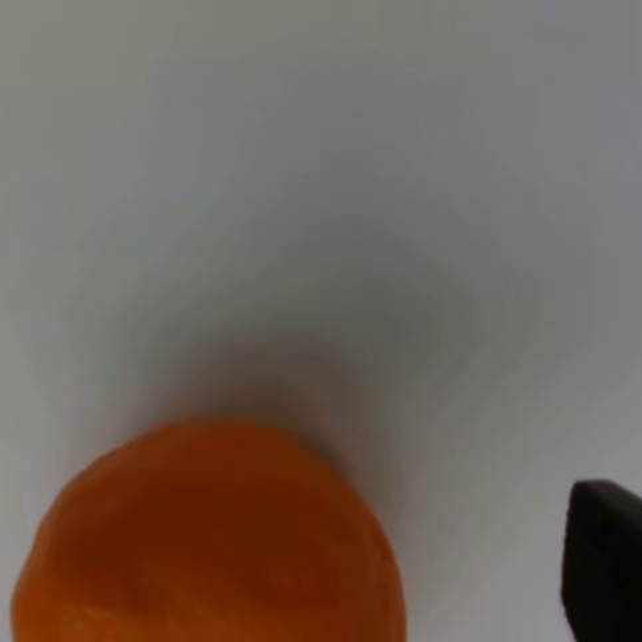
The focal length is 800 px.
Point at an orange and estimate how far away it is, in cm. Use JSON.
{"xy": [211, 531], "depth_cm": 13.7}
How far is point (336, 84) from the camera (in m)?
0.156
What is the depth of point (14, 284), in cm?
17.1
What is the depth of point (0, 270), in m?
0.171
